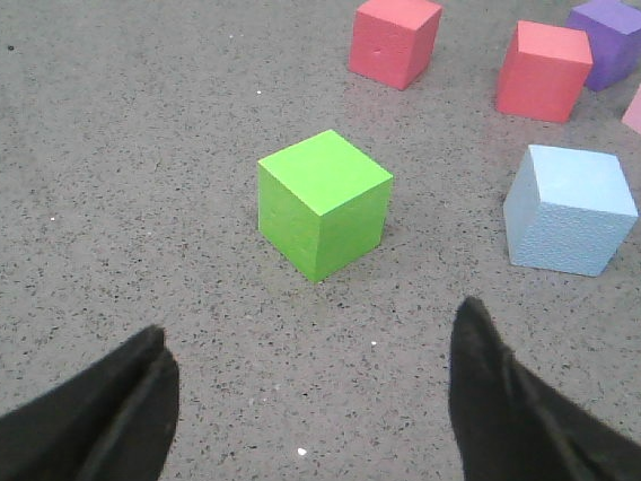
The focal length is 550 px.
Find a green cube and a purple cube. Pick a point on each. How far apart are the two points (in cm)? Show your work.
Green cube: at (324, 192), depth ~ 32.1 cm
Purple cube: at (617, 28), depth ~ 50.7 cm
Difference in the image plane ~ 31.3 cm
Depth difference = 50.7 - 32.1 = 18.6 cm
Straight-line distance = sqrt(difference in the image plane**2 + depth difference**2) = sqrt(31.3**2 + 18.6**2) = 36.4 cm
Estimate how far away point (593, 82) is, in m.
0.54
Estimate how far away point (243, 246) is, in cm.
37.0
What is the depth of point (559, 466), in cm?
7.6
